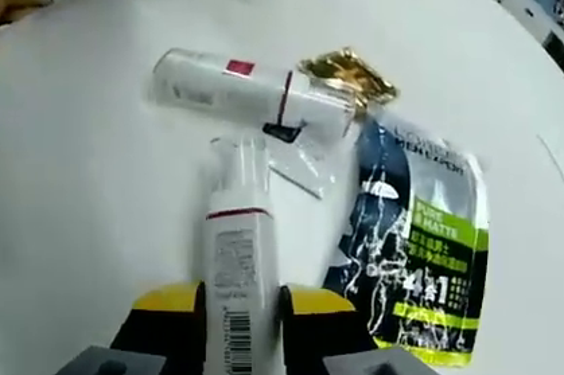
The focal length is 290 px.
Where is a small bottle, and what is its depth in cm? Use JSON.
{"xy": [242, 286], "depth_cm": 10.5}
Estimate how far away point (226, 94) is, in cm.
16.7
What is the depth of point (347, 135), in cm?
18.0
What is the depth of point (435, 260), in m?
0.137
